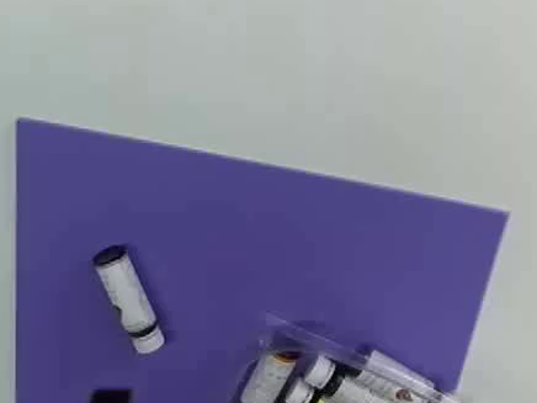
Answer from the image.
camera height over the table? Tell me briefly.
The camera is at 22 inches.
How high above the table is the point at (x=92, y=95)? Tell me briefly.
It's 0 inches up.
